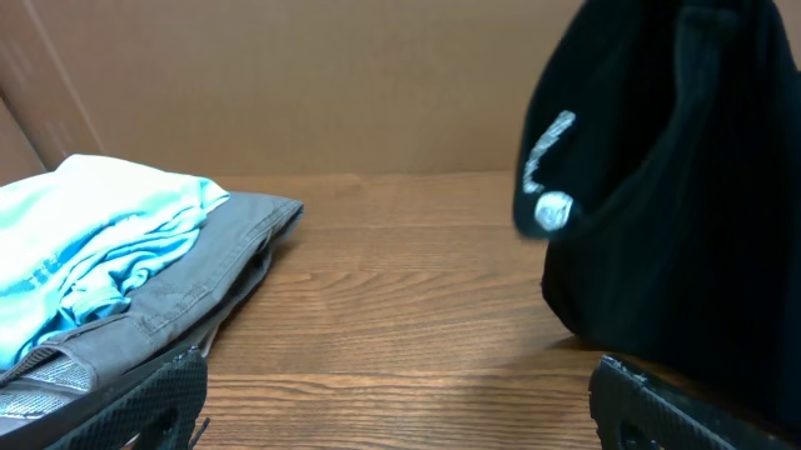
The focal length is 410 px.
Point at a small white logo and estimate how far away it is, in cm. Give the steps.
Location: (555, 204)
Edges: (547, 230), (557, 192)
Apparent size = sqrt((557 - 547)**2 + (230 - 192)**2) = 39 px
Real size ~ 1.6 cm
Distance = focal length * real size / apparent size = 410 * 1.6 / 39 = 16.8 cm
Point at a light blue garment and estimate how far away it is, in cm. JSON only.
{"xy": [104, 218], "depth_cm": 30.9}
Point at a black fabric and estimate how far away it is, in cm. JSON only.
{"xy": [671, 276], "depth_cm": 24.0}
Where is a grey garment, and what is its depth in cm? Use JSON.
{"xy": [190, 295], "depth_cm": 28.7}
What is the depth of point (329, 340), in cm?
32.9
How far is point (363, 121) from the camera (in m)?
0.574
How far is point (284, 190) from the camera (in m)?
0.571
